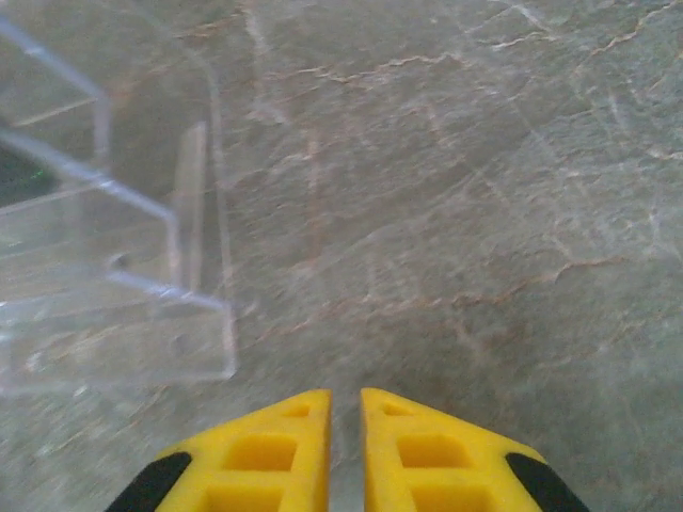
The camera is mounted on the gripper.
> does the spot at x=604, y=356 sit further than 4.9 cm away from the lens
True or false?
True.
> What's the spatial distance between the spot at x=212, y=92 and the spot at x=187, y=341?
Approximately 8.4 cm.
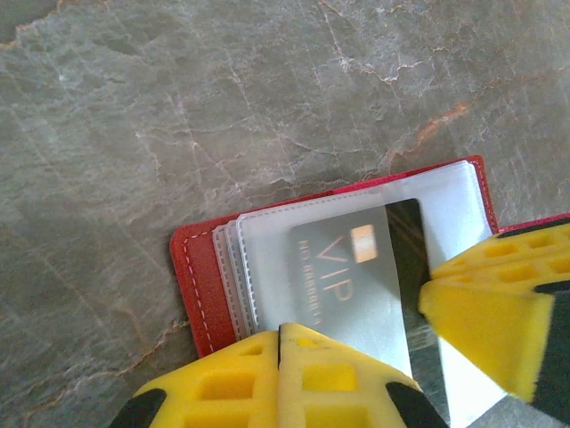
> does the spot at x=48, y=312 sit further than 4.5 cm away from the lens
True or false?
True.
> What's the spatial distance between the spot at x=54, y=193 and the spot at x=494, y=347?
Approximately 12.4 cm.
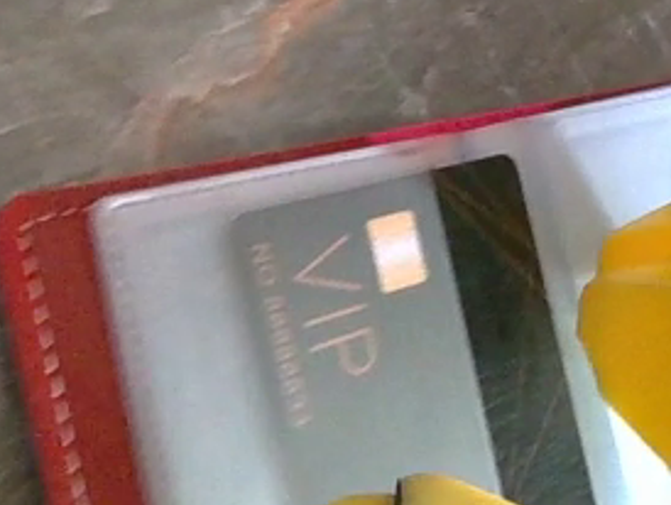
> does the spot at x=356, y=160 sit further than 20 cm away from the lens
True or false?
False.
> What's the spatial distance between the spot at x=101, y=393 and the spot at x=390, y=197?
Approximately 5.0 cm.
